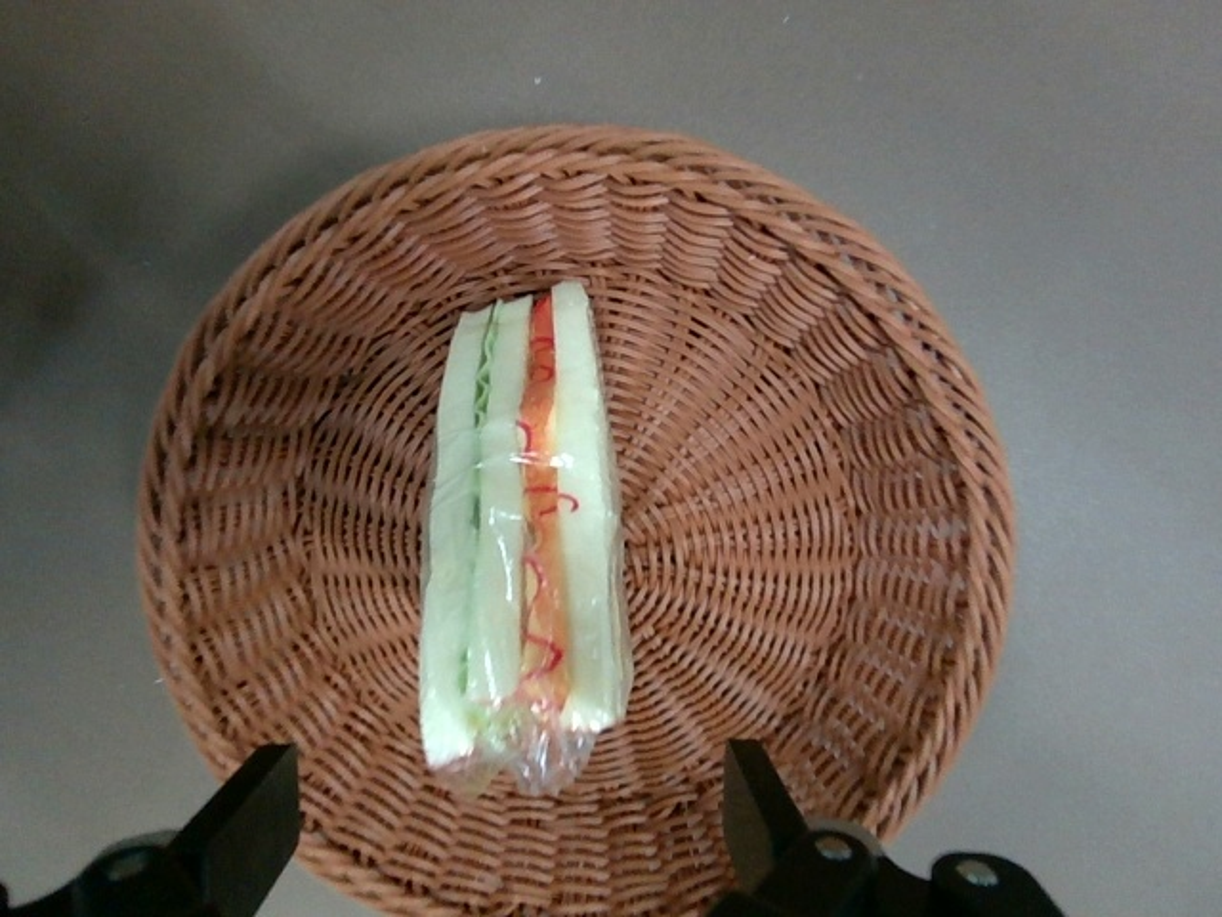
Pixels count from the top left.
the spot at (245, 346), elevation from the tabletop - 50 mm
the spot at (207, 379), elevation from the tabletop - 57 mm
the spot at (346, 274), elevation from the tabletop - 41 mm
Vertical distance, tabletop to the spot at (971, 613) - 60 mm
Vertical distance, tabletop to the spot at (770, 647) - 18 mm
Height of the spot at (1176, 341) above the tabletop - 0 mm
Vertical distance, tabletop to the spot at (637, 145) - 54 mm
